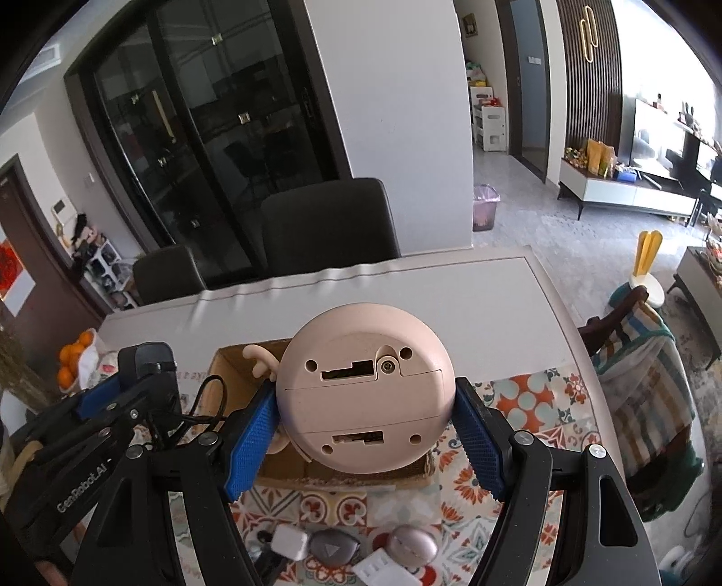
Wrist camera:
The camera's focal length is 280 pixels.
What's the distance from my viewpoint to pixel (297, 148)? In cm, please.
120.9 cm

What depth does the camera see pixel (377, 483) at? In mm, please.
185 mm

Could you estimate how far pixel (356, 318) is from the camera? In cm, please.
9.5 cm

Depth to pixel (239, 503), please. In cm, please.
30.6 cm

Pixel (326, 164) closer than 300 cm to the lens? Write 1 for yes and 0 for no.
1

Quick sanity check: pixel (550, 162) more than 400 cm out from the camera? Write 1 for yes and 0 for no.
0

